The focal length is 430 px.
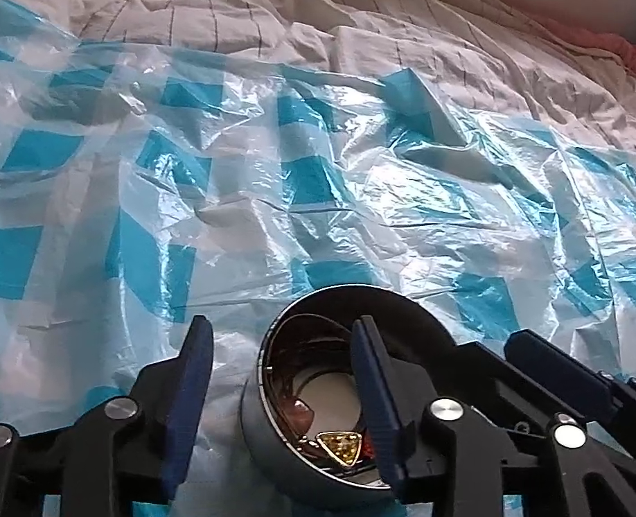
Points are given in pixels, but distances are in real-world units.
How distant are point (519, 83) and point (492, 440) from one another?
0.69 meters

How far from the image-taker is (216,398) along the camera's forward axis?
7.54 inches

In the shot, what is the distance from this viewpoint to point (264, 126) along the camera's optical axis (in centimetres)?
36.5

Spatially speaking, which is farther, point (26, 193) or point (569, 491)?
point (26, 193)

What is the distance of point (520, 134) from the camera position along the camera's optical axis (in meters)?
0.46

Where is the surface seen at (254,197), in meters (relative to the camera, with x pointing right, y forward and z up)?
(-0.044, 0.293, 0.043)

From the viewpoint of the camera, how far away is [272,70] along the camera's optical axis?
16.97 inches

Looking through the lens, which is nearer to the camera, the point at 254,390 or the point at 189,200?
the point at 254,390

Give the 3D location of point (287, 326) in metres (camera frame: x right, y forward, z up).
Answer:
(-0.013, 0.188, -0.030)

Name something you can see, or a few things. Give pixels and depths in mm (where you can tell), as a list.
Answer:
- round metal tin (282, 435)
- gold triangular pendant (341, 445): 174 mm
- blue-and-white checked plastic sheet (5, 255): 199 mm

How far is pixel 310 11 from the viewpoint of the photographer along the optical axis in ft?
1.93

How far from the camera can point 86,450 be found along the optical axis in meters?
0.07

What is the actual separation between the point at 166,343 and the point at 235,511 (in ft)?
0.28

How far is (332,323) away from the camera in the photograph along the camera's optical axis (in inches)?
8.01

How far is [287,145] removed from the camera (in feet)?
1.16

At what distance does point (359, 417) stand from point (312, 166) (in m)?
0.20

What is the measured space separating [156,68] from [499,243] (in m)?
0.35

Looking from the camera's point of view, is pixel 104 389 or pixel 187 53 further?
pixel 187 53
